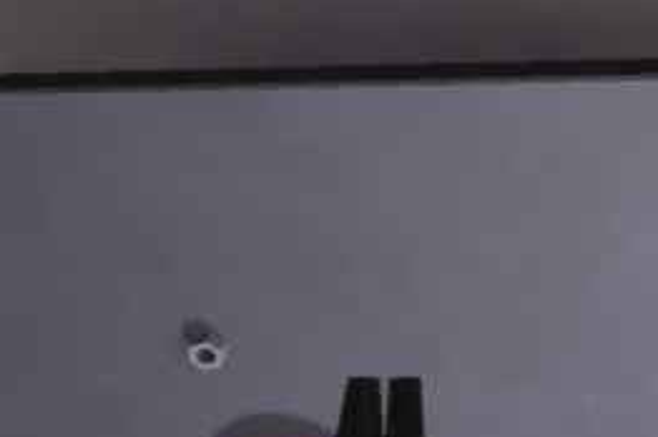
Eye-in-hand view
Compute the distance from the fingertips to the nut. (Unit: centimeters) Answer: 22.9 centimeters
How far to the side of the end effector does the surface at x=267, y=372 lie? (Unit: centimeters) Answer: 7.5 centimeters left
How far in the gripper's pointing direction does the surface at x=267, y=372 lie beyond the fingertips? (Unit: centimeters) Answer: 15.5 centimeters
